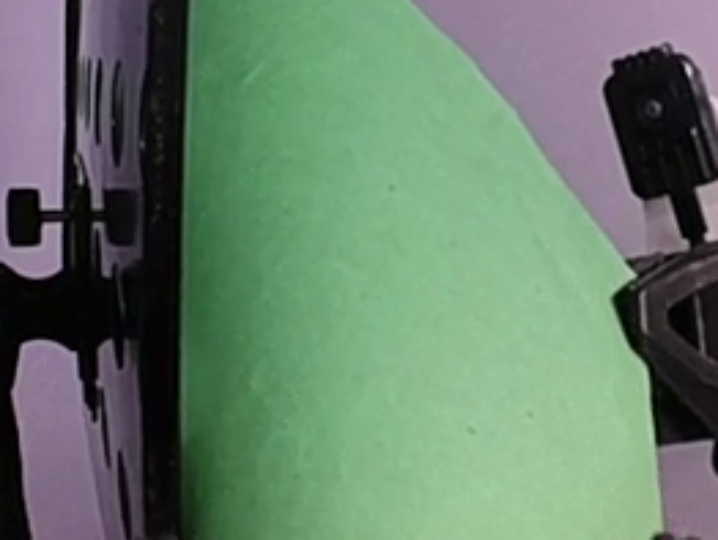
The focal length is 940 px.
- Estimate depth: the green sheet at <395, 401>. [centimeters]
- It's roughly 15.2 centimetres from the lens.
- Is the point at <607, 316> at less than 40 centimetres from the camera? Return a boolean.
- True
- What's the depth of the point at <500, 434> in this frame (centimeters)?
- I'd say 15.9 centimetres.
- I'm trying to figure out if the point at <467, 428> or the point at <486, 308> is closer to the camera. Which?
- Should be the point at <467, 428>.
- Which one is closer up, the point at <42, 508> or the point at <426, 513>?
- The point at <426, 513> sits closer.
